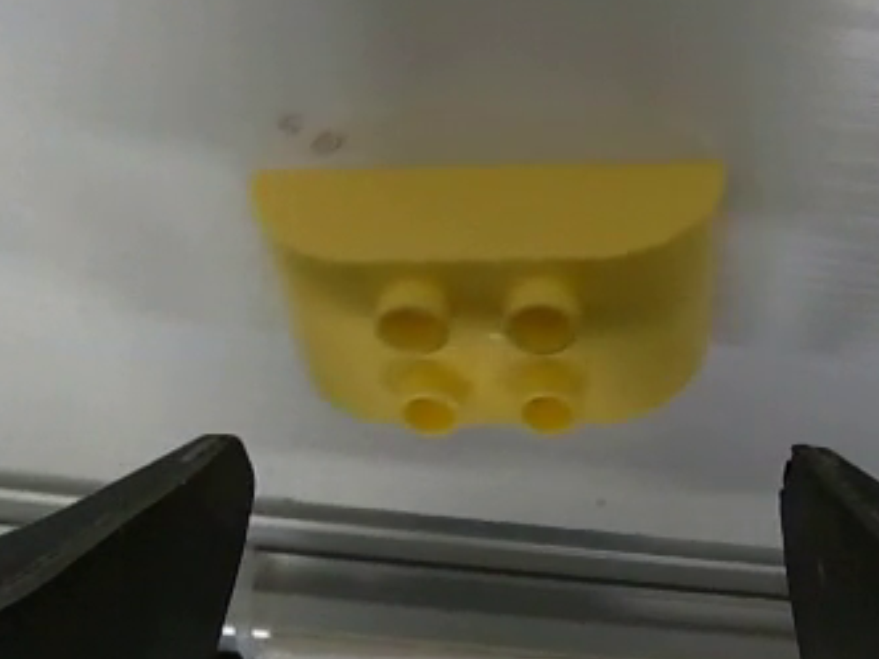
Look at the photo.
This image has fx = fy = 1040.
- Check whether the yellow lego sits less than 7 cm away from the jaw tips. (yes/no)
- yes
